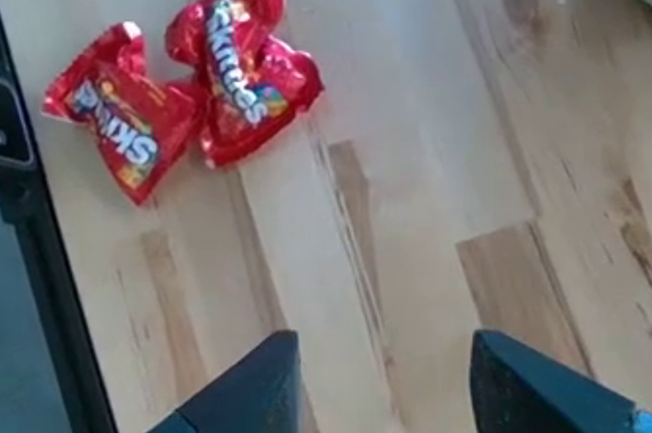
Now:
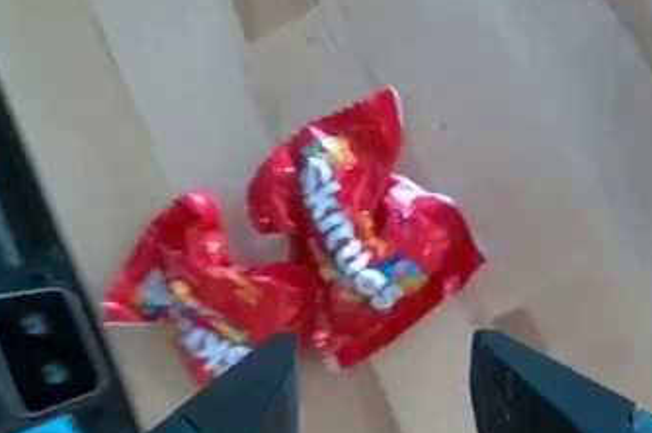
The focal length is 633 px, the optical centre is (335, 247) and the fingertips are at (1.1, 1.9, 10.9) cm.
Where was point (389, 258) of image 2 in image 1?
[261, 84]
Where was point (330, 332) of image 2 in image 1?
[213, 140]
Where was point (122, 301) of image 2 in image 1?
[57, 99]
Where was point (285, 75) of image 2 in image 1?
out of view
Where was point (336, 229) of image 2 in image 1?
[227, 58]
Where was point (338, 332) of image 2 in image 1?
[218, 140]
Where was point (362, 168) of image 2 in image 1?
[251, 23]
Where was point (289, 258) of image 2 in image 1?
[191, 80]
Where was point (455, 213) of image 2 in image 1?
[311, 63]
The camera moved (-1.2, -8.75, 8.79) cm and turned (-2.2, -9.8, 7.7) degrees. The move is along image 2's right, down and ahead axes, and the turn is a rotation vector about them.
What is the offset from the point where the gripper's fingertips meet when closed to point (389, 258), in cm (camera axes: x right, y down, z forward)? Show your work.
Same point in image 1: (261, 84)
Lens distortion: small
Corrected for the turn = (261, 84) rotated by (2.2, 9.8, -7.7) degrees = (346, 63)
Shift in y = 63 - 258 = -195 px
Pixels from centre = 63 - 247 = -184 px
Depth = (focal length * move down - pixels from centre * move ahead) / shift = (633 * (-8.75) - (-184) * 8.79) / (-195) = (-5538.75 - (-1617.36)) / (-195) = -3921.39 / (-195) = 20.1 cm
Right of the camera = (x - centre x) * depth / focal length = (389 - 335) * 20.1 / 633 = 1.7 cm
Down from the camera = (y - centre y) * depth / focal length = (258 - 247) * 20.1 / 633 = 0.3 cm
Offset = (right, down, depth) - fingertips = (1.7, 0.3, 20.1) - (1.1, 1.9, 10.9) = (0.6, -1.6, 9.2) cm
Between the fingers? no
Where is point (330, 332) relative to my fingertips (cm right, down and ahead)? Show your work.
Same point in image 1: (213, 140)
Lens distortion: small
Corrected for the turn = (213, 140) rotated by (2.2, 9.8, -7.7) degrees = (307, 127)
Shift in y = 127 - 332 = -205 px
Pixels from centre = 127 - 247 = -120 px
Depth = (focal length * move down - pixels from centre * move ahead) / shift = (633 * (-8.75) - (-120) * 8.79) / (-205) = (-5538.75 - (-1054.8)) / (-205) = -4483.95 / (-205) = 21.9 cm
Right of the camera = (x - centre x) * depth / focal length = (330 - 335) * 21.9 / 633 = -0.2 cm
Down from the camera = (y - centre y) * depth / focal length = (332 - 247) * 21.9 / 633 = 2.9 cm
Offset = (right, down, depth) - fingertips = (-0.2, 2.9, 21.9) - (1.1, 1.9, 10.9) = (-1.3, 1.0, 11.0) cm
Between the fingers? no
